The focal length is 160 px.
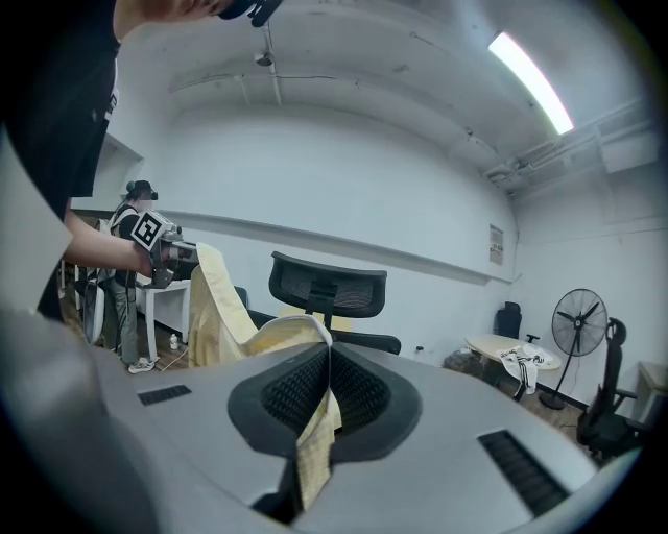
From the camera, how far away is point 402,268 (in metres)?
1.69

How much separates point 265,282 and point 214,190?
1153mm

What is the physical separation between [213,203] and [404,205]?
6.715ft

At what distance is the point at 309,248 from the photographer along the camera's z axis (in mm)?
1594

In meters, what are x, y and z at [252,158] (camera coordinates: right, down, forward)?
(-0.881, -1.158, 1.408)

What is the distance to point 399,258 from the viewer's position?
169.3cm

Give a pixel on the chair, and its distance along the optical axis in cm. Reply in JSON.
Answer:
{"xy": [328, 286], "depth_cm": 37.2}

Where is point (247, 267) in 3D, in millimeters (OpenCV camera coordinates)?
(-888, 26, 1522)

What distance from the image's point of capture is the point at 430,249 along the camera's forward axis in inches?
63.27

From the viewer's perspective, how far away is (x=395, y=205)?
1.56 m

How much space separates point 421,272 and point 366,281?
163.8 centimetres

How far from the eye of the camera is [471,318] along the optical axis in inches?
71.13

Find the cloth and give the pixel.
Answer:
(314, 433)

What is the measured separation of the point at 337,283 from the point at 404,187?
1.71 m

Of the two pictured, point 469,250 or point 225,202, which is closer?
point 225,202

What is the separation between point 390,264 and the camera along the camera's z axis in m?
1.68

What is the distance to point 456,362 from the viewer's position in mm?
1554

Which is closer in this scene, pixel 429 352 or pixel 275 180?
pixel 275 180

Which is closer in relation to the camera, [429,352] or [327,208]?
[327,208]
